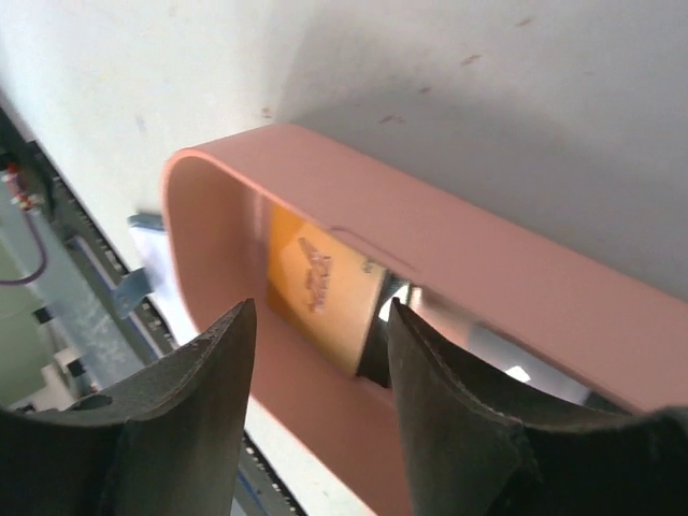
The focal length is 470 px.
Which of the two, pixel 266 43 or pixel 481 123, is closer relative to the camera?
pixel 481 123

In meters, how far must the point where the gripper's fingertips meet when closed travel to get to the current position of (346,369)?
0.046

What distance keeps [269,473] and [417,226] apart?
0.305 m

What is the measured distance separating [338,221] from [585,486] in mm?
77

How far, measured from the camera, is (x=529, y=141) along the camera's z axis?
4.42 inches

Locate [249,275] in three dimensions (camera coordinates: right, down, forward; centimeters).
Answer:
(-4.2, 0.8, 20.7)

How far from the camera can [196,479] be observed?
7.7cm

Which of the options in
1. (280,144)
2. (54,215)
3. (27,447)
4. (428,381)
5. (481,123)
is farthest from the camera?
(54,215)

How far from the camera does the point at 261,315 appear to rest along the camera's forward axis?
0.204m

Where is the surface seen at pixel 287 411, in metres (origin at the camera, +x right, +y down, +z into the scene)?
(-0.022, 0.059, 0.178)

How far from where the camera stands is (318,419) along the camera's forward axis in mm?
176

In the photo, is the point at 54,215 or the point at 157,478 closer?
the point at 157,478

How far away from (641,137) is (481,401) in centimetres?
6.5

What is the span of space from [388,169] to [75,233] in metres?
0.413

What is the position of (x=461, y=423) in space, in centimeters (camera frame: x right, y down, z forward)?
(1.8, 2.5, 7.1)

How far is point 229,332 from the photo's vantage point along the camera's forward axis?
0.364 feet

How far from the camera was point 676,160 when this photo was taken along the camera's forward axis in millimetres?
94

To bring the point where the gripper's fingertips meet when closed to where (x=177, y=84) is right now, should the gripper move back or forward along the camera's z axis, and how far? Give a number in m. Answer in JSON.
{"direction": "forward", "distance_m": 0.059}

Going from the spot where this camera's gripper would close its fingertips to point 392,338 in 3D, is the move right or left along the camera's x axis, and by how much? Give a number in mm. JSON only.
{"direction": "right", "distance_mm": 22}

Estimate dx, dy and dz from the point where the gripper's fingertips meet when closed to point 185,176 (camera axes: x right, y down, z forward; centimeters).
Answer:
(-4.6, -4.4, 0.5)

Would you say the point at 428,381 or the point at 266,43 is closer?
the point at 428,381

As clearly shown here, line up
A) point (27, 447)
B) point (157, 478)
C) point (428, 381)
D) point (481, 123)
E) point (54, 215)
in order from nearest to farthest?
point (27, 447), point (157, 478), point (428, 381), point (481, 123), point (54, 215)

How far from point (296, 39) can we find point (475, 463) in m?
0.134

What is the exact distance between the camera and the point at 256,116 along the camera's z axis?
17.9cm

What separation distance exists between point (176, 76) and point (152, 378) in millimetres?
167

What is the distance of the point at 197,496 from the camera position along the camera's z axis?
7.8 cm

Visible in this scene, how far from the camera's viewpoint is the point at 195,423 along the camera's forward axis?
0.076 meters
